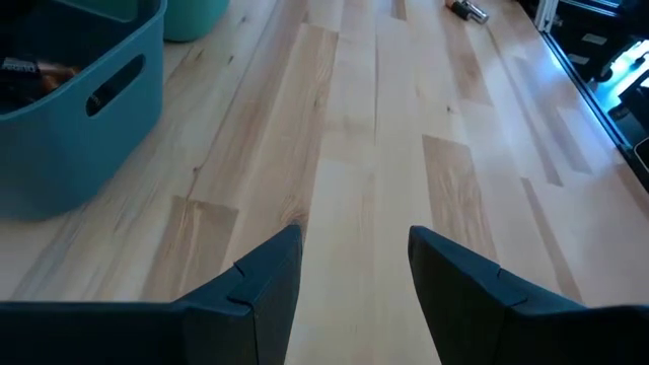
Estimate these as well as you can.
How far in front of the end effector tip, along its axis, is the teal plastic bin seen at (68, 142)? Tell me briefly. -> 4.7 centimetres forward.
Lateral offset, tool tip to the teal plastic bin seen at (68, 142)? Tell me briefly. -> Probably 12.7 centimetres left.
